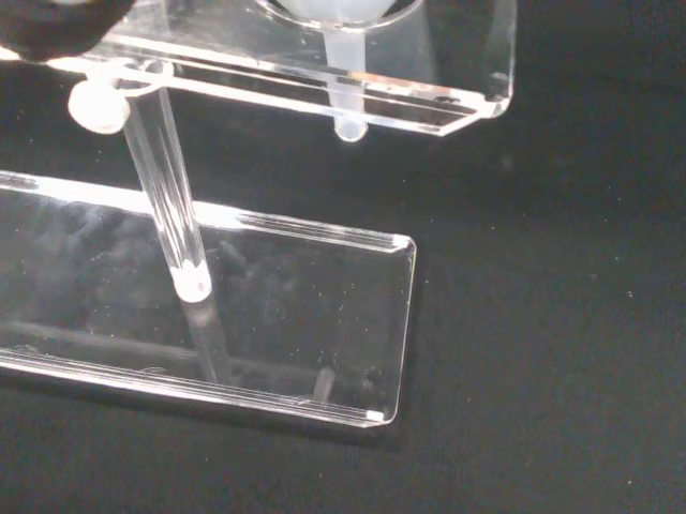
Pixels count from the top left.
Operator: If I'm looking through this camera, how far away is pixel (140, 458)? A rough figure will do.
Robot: That's 27 centimeters.
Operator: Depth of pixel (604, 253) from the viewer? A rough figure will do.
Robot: It's about 33 centimeters away.
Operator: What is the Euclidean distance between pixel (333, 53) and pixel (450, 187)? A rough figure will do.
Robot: It comes to 22 centimeters.
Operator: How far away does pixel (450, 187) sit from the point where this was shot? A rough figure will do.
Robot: The depth is 35 centimeters.
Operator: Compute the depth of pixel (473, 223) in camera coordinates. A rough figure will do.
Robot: About 34 centimeters.
